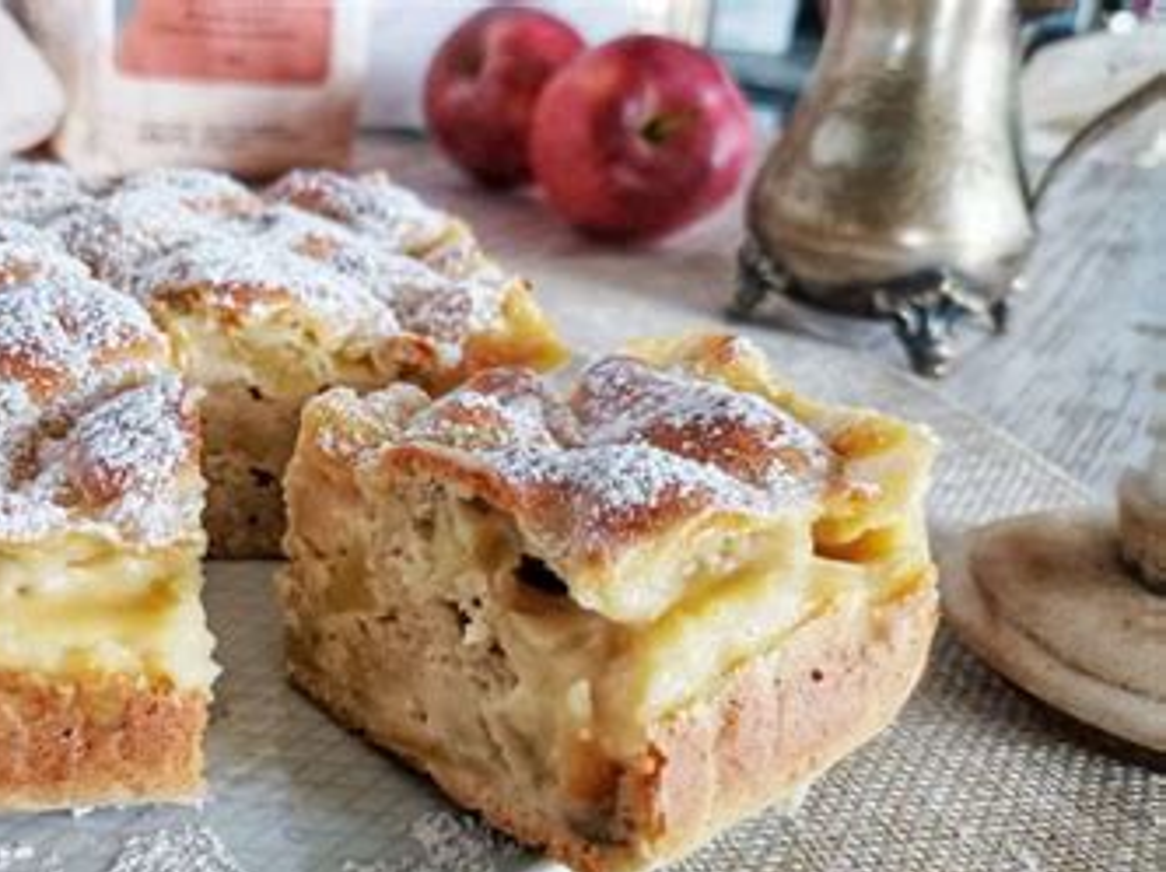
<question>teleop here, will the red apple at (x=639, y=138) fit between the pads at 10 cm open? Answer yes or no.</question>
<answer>yes</answer>
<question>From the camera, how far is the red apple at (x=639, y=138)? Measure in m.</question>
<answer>approximately 0.765 m</answer>
